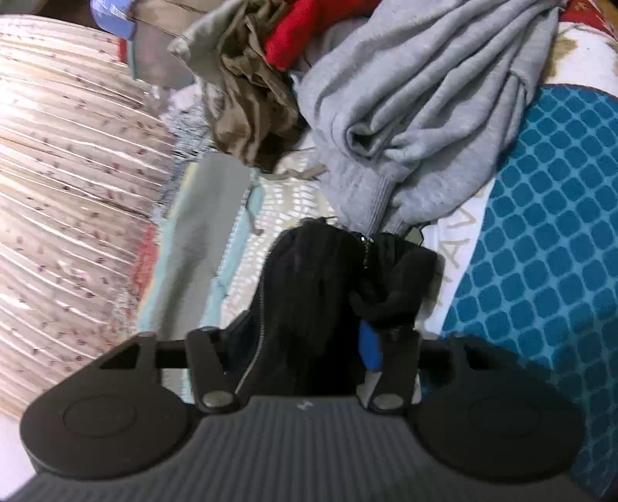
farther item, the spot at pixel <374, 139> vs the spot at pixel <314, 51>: spot at pixel <314, 51>
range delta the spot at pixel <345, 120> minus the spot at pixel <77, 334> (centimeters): -85.1
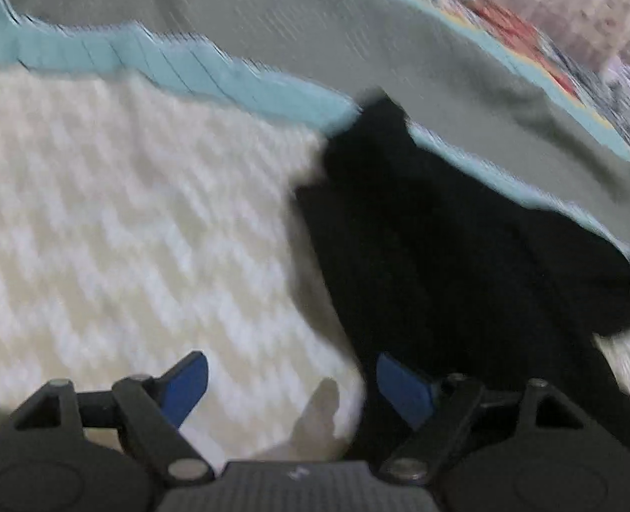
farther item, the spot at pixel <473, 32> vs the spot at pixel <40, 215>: spot at pixel <473, 32>
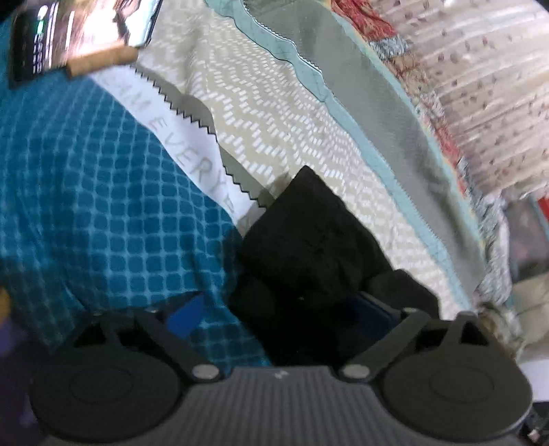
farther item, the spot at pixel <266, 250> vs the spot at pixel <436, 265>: spot at pixel <436, 265>
